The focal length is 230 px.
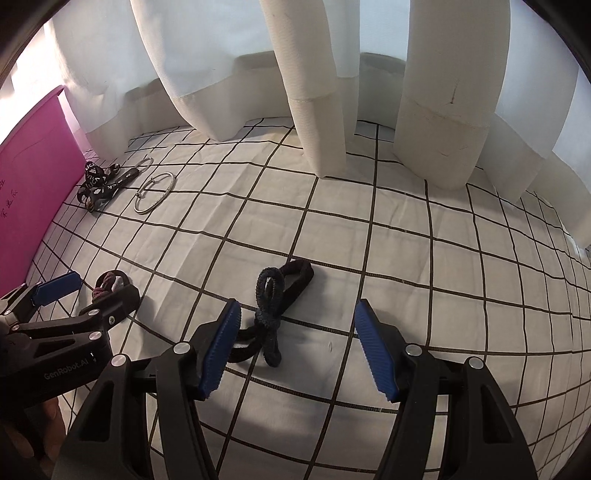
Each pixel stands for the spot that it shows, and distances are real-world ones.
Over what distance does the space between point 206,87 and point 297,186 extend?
0.476 ft

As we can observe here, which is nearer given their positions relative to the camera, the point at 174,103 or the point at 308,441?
the point at 308,441

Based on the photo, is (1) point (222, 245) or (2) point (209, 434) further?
(1) point (222, 245)

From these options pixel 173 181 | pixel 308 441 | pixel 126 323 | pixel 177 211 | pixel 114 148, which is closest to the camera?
pixel 308 441

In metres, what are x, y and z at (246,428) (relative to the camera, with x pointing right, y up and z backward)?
(-0.027, -0.094, -0.093)

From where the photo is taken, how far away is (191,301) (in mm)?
131

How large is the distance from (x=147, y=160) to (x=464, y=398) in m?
0.346

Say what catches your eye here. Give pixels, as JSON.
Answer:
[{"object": "black knotted cord tie", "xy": [275, 307]}]

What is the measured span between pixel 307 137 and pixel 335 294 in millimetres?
111

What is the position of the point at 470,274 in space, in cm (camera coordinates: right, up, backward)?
(12.2, -1.6, -12.5)

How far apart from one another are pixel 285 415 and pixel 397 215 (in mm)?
149

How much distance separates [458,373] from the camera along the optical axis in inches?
2.39

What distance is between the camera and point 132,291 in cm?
12.4

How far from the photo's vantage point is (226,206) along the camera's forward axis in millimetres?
167

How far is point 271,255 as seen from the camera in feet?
0.475

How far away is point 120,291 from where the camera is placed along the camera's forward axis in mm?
113

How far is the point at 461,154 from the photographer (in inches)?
5.16

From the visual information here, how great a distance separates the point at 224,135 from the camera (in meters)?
0.220
